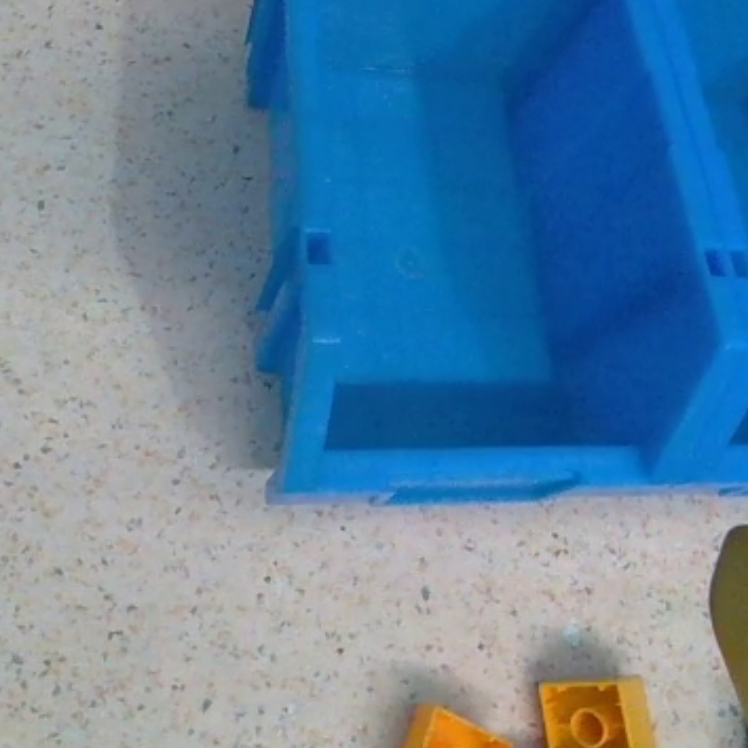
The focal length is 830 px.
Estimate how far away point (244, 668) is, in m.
0.307
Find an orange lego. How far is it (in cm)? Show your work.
Location: (446, 744)
Edge pixels: (406, 740), (506, 740)
Size in the image = 506 − 406 = 100 px
True size ≈ 3.5 cm
Distance from the camera = focal length × true size / size in the image = 830 × 3.5 / 100 = 29.1 cm
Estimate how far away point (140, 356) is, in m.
0.349
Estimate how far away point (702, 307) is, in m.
0.278
